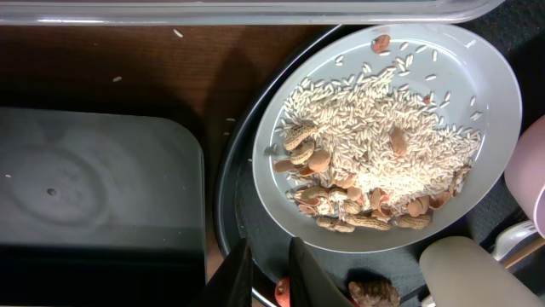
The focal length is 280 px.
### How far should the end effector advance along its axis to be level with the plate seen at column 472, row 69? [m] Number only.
0.114

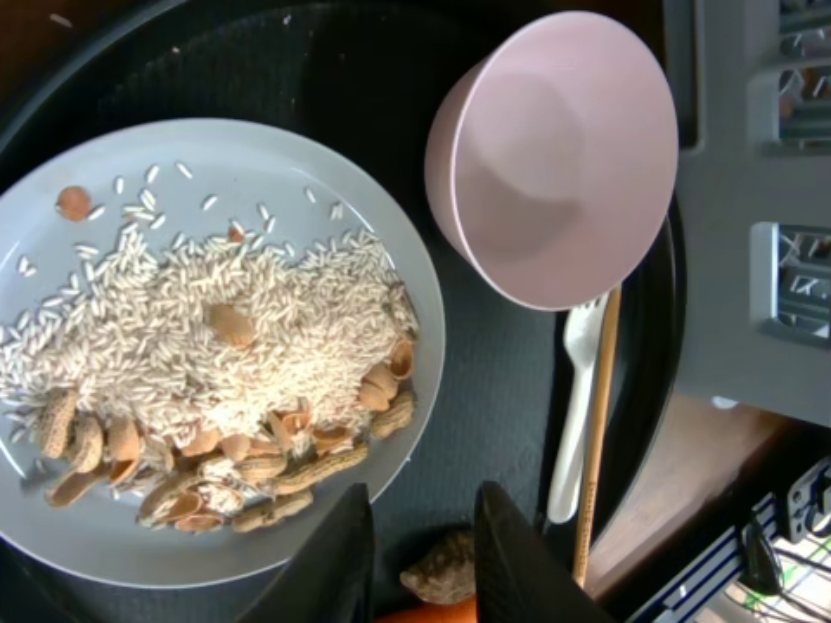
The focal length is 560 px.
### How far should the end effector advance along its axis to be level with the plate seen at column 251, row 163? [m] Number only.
0.146

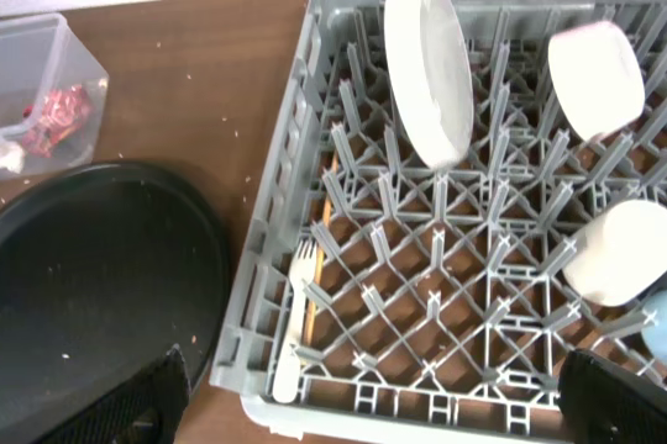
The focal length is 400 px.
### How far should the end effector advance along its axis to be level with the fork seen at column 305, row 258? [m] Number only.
0.290

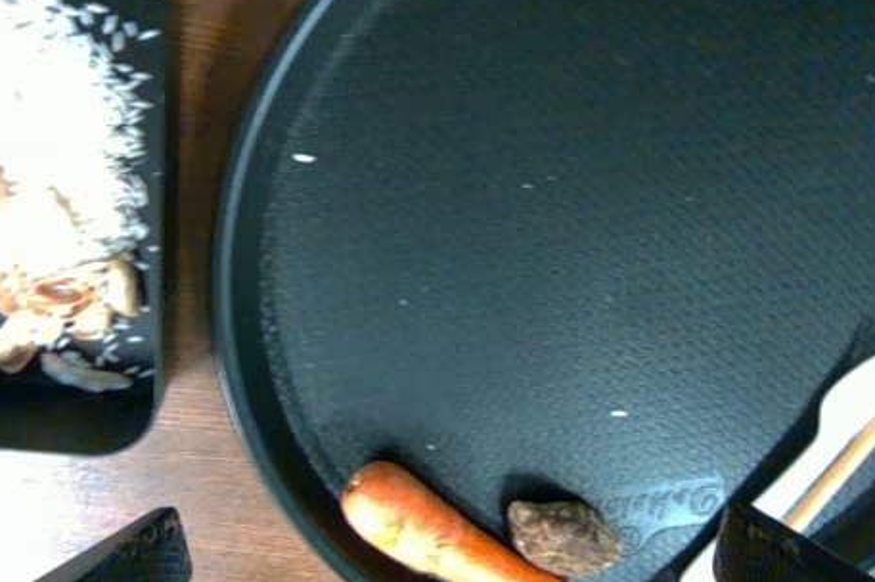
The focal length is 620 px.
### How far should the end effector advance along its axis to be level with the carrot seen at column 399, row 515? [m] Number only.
0.123

